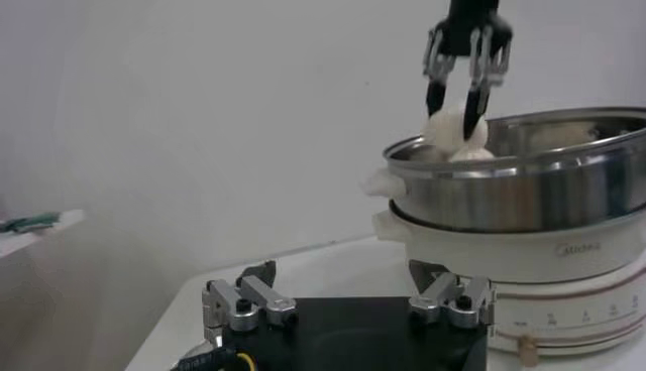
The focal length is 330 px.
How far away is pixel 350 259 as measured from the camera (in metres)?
0.648

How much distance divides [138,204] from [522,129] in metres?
0.723

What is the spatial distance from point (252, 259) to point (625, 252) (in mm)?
625

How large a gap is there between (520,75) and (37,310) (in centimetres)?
115.8

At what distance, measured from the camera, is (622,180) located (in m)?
0.285

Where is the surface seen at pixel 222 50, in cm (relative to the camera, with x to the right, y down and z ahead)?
(-20.0, -26.6, 63.6)

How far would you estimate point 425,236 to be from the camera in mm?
362

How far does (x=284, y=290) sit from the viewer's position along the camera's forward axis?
58.2 centimetres

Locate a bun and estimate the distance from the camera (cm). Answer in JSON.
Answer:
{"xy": [454, 131], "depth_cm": 38.5}

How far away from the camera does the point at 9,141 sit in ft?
2.105

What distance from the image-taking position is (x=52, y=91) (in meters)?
0.628

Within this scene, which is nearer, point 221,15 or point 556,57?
point 221,15

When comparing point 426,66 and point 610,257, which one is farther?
point 426,66

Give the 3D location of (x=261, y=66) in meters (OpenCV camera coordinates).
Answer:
(-0.126, -0.240, 0.649)

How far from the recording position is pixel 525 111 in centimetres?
71.2

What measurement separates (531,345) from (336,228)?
1.499 ft

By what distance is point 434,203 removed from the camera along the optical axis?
34.3cm

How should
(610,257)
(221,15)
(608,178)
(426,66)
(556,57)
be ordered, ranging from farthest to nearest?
(556,57) > (221,15) > (426,66) > (610,257) > (608,178)
